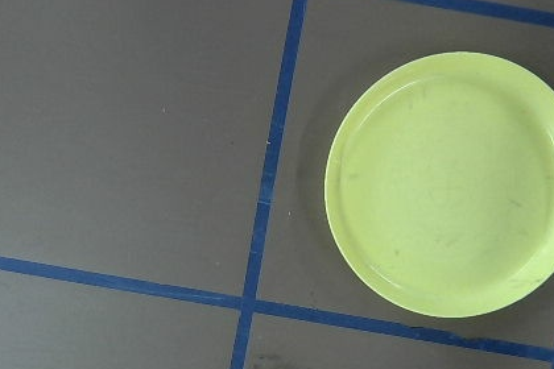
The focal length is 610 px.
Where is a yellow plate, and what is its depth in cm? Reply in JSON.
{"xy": [459, 175], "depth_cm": 43.6}
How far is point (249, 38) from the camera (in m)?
0.43
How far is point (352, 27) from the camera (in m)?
0.43
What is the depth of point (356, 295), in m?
0.45
